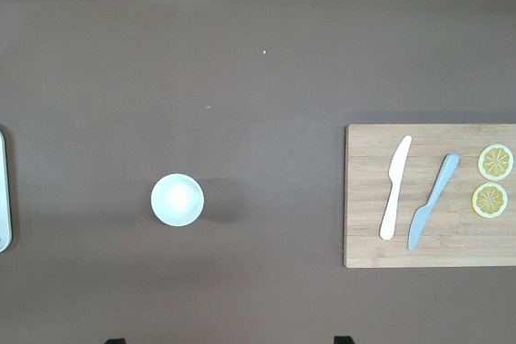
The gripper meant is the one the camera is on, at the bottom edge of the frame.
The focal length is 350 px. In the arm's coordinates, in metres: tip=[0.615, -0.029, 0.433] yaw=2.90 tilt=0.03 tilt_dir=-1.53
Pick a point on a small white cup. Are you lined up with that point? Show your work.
Small white cup: pixel (177, 201)
Spot straight below the gripper: (247, 229)
Offset right in the image: about -0.099 m
Offset up in the image: about 0.053 m
Image right, in the arm's axes = (cos(yaw), sin(yaw)) = (cos(2.90), sin(2.90)) = (-0.971, 0.239)
Image up, in the arm's axes = (-sin(yaw), cos(yaw)) = (-0.239, -0.971)
Move = offset right * image right + offset up * image up = -0.099 * (-0.971, 0.239) + 0.053 * (-0.239, -0.971) = (0.083, -0.075) m
New position = tip + move = (0.615, -0.029) + (0.083, -0.075) = (0.698, -0.104) m
Length of the move = sqrt(0.083^2 + (-0.075)^2) = 0.112 m
Lined up (within 0.02 m)? 0.112 >= 0.02, so no
